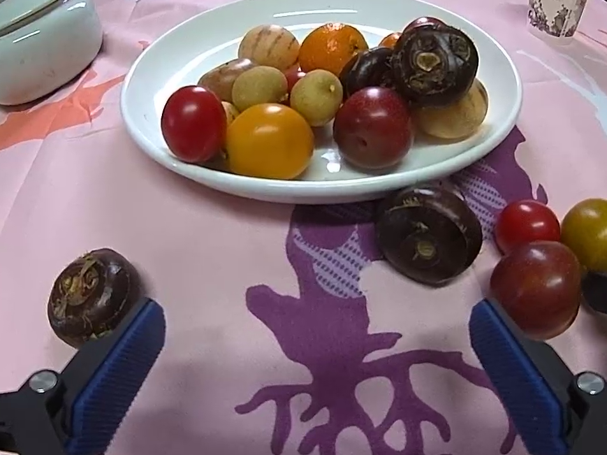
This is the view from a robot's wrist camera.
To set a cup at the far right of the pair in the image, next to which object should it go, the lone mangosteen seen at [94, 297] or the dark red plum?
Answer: the dark red plum
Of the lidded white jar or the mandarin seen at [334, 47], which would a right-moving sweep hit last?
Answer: the mandarin
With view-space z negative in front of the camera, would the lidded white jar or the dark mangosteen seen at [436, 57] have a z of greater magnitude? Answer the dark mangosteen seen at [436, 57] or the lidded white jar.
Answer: the lidded white jar
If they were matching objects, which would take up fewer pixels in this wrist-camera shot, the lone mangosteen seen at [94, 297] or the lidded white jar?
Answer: the lidded white jar
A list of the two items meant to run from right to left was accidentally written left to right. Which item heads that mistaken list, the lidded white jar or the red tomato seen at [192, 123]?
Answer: the lidded white jar
